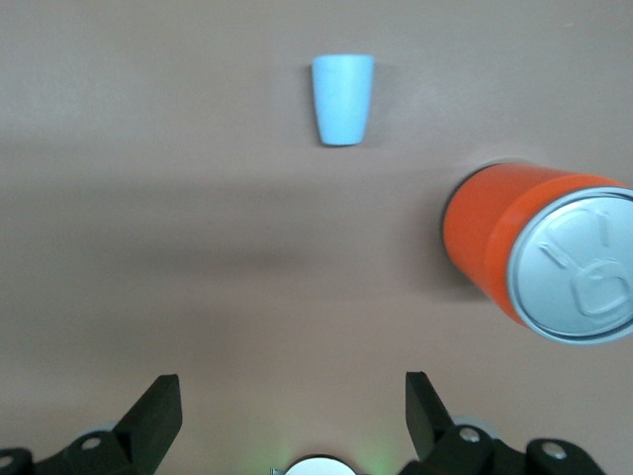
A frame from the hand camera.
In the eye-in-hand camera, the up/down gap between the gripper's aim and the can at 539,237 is thirty-eight millimetres up.
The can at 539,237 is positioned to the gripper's right.
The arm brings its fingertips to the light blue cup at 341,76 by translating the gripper forty-one millimetres to the right, two hundred eighteen millimetres up and three hundred eighteen millimetres forward.
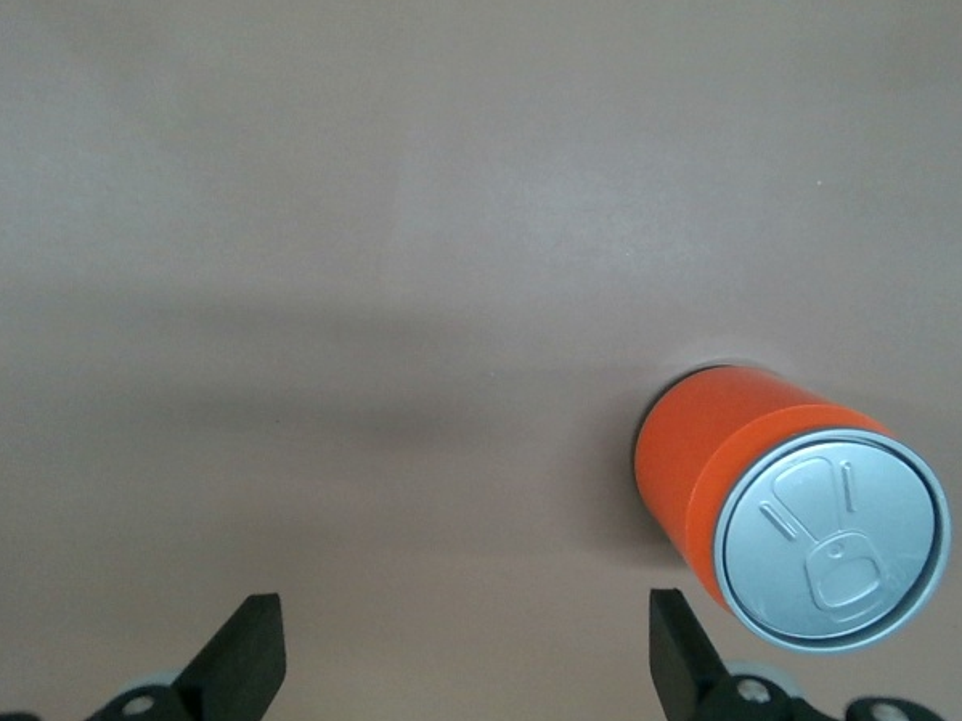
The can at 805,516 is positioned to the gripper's right.
